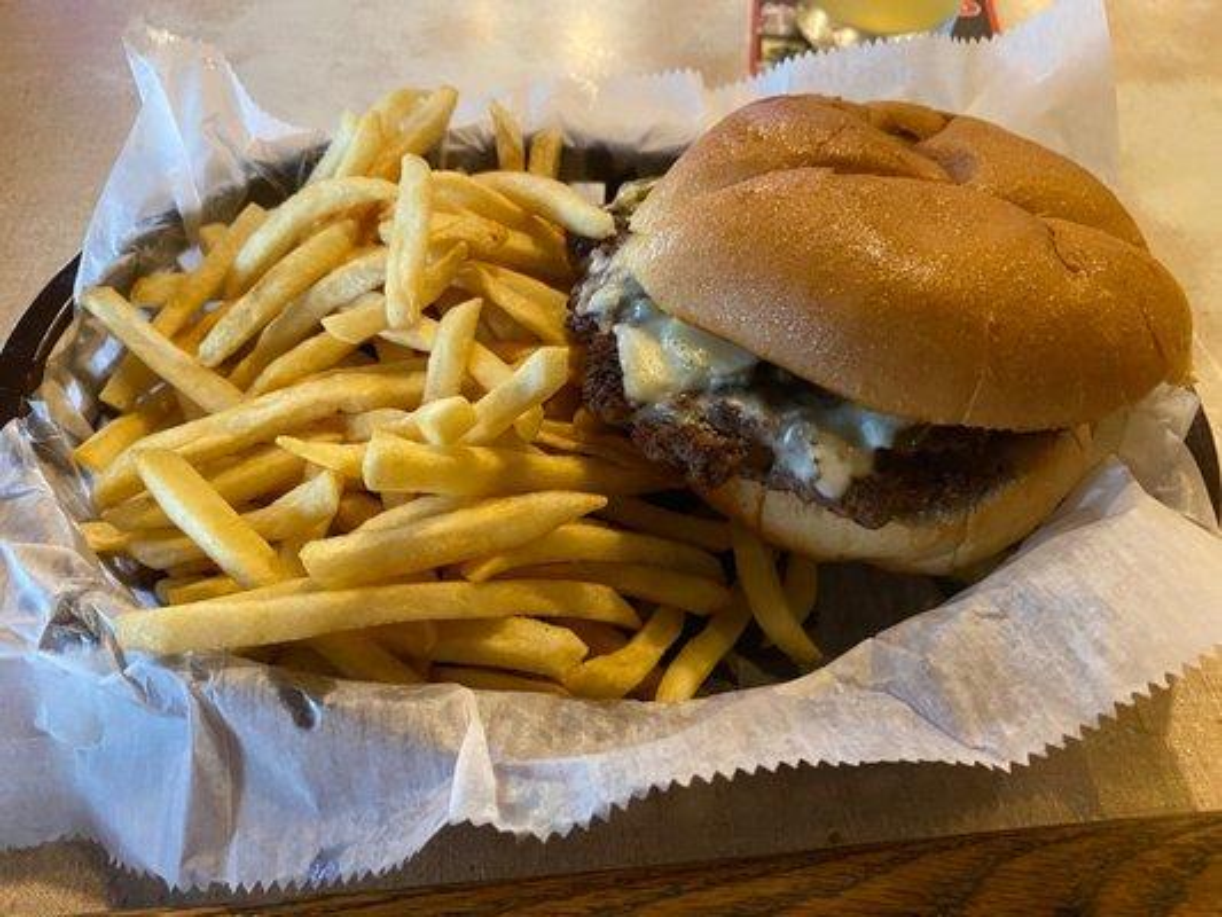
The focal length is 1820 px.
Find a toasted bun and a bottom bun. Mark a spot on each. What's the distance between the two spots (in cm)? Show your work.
Toasted bun: at (913, 267), depth: about 35.8 cm
Bottom bun: at (920, 533), depth: about 37.5 cm
Gap in the image plane: about 5.3 cm
Depth gap = 37.5 - 35.8 = 1.7 cm
Total distance = sqrt(gap in the image plane^2 + depth gap^2) = sqrt(5.3^2 + 1.7^2) = 5.6 cm
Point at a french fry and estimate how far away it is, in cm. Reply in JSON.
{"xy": [358, 613], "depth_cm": 34.8}
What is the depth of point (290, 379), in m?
0.393
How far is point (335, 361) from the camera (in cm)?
39.8
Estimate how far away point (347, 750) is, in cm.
34.8
